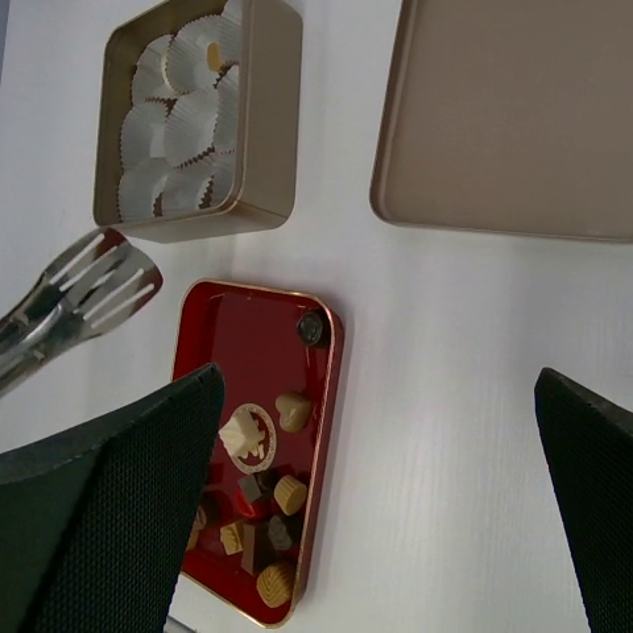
Query: Exercise: find the lateral displacement from the fingertips to the chocolate at (257, 553).
Result: 9.1cm left.
Query: how much further forward from the jaw tips to the chocolate at (257, 553)
Result: Approx. 2.4cm.
